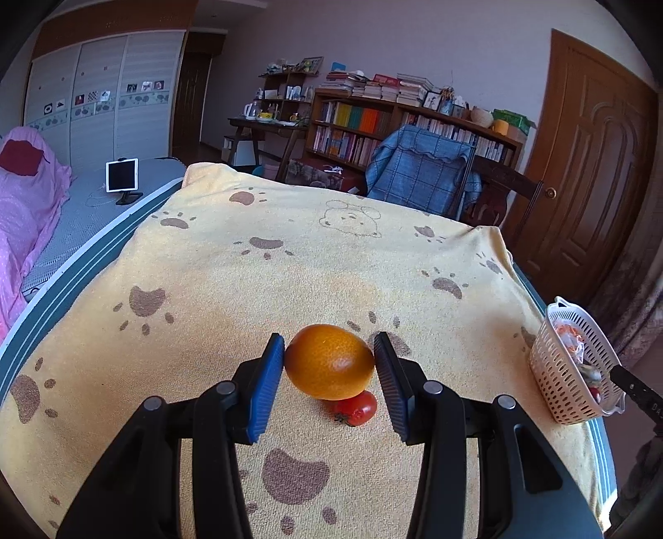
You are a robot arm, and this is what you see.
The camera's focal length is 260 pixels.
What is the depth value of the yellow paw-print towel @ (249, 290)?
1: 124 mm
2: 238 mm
2: 238 mm
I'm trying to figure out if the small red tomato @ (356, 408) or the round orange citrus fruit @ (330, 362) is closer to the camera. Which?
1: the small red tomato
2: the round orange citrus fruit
2: the round orange citrus fruit
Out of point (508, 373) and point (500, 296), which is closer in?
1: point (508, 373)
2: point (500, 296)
1: point (508, 373)
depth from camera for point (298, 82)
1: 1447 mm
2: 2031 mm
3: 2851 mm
2: 2031 mm
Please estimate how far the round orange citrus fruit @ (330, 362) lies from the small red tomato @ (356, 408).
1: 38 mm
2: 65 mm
2: 65 mm
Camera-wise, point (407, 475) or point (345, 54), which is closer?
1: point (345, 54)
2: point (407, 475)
2: point (407, 475)
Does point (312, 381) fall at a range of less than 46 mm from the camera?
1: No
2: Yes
1: No
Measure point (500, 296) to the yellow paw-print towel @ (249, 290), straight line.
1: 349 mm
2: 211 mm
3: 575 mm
1: 349 mm
